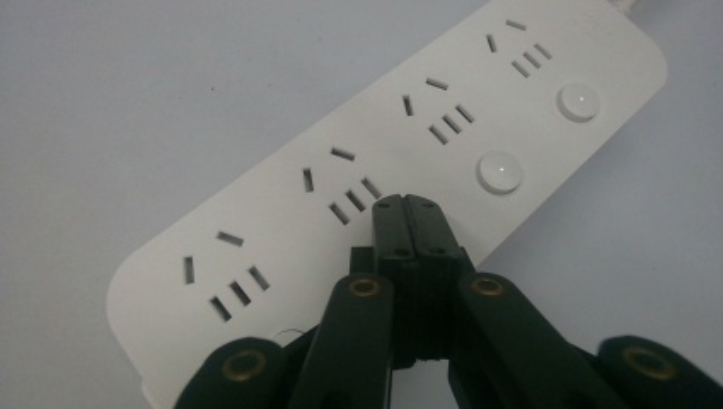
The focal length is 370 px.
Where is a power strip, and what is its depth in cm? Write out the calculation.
Position in the image: (474, 126)
Endpoints: (140, 371), (635, 27)
Size in pixels = √((635 - 140)² + (371 - 27)²) = 603 px
Actual size ≈ 20.0 cm
Depth = focal length · actual size / size in pixels = 370 · 20.0 / 603 = 12.3 cm
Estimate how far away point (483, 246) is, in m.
0.111
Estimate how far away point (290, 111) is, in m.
0.154
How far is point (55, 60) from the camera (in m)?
0.152
